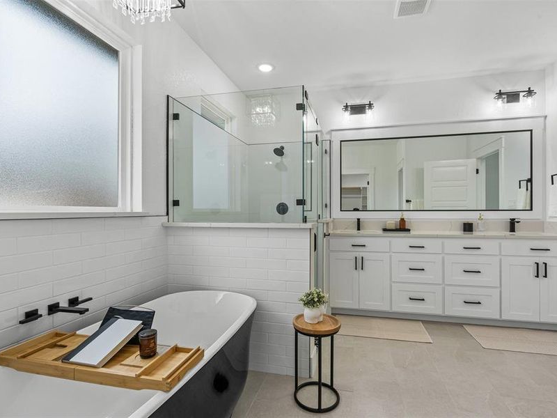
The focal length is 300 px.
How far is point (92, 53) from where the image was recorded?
6.28ft

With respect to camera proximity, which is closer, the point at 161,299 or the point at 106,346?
the point at 106,346

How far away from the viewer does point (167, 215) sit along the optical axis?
249 cm

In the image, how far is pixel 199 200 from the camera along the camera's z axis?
8.43 feet

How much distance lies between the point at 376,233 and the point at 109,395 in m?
2.75

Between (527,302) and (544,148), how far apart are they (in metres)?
1.73

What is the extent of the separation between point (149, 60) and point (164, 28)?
372mm

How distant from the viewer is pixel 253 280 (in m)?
2.24

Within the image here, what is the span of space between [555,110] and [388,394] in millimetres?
3397

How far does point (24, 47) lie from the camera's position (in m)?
1.53

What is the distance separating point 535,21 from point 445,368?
2.95 meters

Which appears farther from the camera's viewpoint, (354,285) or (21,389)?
(354,285)

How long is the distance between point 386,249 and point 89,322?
275 cm

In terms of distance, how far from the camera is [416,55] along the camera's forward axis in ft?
10.1

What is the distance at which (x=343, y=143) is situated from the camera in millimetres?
3940

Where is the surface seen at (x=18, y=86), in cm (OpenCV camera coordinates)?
(-125, -59, 149)

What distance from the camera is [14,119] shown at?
1.48 meters

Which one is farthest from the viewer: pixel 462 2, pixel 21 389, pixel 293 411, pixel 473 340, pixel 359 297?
pixel 359 297

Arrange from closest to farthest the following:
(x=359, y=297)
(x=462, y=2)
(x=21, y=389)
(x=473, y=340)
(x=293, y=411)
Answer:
1. (x=21, y=389)
2. (x=293, y=411)
3. (x=462, y=2)
4. (x=473, y=340)
5. (x=359, y=297)

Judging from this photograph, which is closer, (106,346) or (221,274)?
(106,346)

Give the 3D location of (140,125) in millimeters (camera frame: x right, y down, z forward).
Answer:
(-980, -592, 2186)

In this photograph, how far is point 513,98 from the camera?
10.9 feet

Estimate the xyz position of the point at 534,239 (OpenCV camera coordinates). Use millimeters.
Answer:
(2523, 298, 2905)
